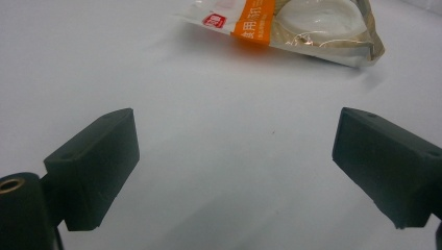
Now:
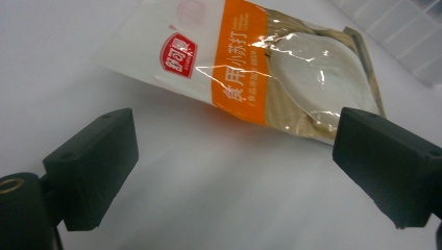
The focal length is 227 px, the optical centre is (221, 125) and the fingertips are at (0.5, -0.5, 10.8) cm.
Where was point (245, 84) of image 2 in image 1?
[256, 29]
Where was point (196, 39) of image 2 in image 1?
[226, 14]
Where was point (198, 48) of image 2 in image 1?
[227, 19]
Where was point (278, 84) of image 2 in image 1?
[279, 25]
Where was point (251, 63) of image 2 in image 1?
[261, 19]
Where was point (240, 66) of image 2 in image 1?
[253, 21]
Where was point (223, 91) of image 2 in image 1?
[241, 33]
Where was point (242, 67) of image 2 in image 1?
[254, 21]
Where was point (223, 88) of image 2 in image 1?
[241, 32]
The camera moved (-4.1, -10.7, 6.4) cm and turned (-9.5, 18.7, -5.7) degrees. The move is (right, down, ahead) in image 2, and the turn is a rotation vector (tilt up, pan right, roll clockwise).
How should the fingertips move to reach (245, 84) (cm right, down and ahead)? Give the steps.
In image 1: (256, 29)
Lens distortion: small
Corrected for the turn = (256, 29) rotated by (9.5, -18.7, 5.7) degrees = (193, -18)
Disparity in y = -18 - 84 = -102 px
Pixels from centre = -18 - 125 = -143 px
Depth = (focal length · move down - pixels from centre · move ahead) / disparity = (227 · (-10.7) - (-143) · 6.4) / (-102) = (-2428.9 - (-915.2)) / (-102) = -1513.7 / (-102) = 14.8 cm
Right of the camera = (x - centre x) · depth / focal length = (245 - 221) · 14.8 / 227 = 1.6 cm
Down from the camera = (y - centre y) · depth / focal length = (84 - 125) · 14.8 / 227 = -2.7 cm
Offset = (right, down, depth) - fingertips = (1.6, -2.7, 14.8) - (0.5, -0.5, 10.8) = (1.1, -2.2, 4.0) cm
If I closed now, would that point be between the fingertips? no
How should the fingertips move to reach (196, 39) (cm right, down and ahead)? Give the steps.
In image 1: (226, 14)
Lens distortion: small
Corrected for the turn = (226, 14) rotated by (9.5, -18.7, 5.7) degrees = (161, -46)
Disparity in y = -46 - 39 = -85 px
Pixels from centre = -46 - 125 = -171 px
Depth = (focal length · move down - pixels from centre · move ahead) / disparity = (227 · (-10.7) - (-171) · 6.4) / (-85) = (-2428.9 - (-1094.4)) / (-85) = -1334.5 / (-85) = 15.7 cm
Right of the camera = (x - centre x) · depth / focal length = (196 - 221) · 15.7 / 227 = -1.7 cm
Down from the camera = (y - centre y) · depth / focal length = (39 - 125) · 15.7 / 227 = -5.9 cm
Offset = (right, down, depth) - fingertips = (-1.7, -5.9, 15.7) - (0.5, -0.5, 10.8) = (-2.2, -5.4, 4.9) cm
If I closed now, would that point be between the fingertips? no
